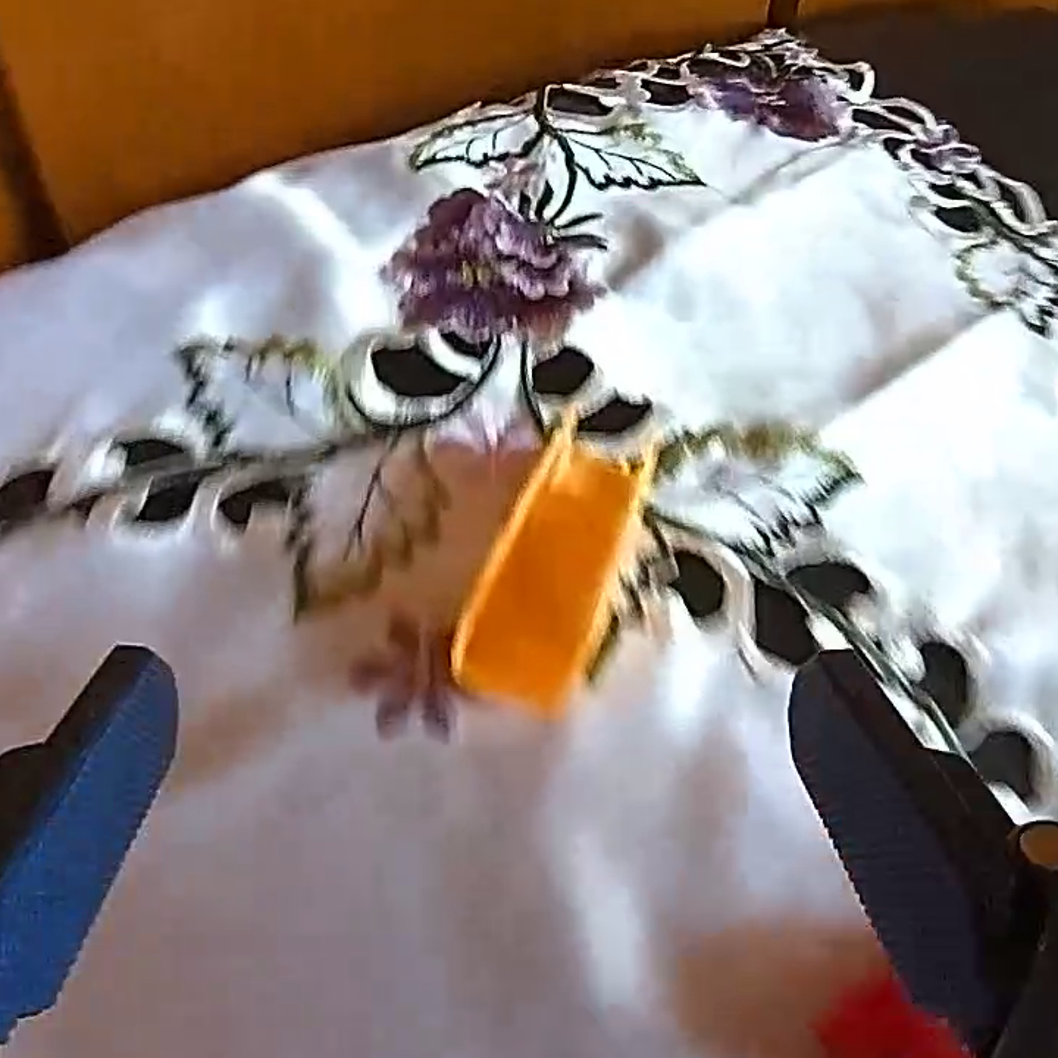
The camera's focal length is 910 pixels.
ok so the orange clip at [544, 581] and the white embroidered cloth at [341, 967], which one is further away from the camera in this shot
The orange clip
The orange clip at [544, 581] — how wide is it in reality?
2.8 cm
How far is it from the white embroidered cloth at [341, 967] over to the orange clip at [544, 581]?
8.9 cm
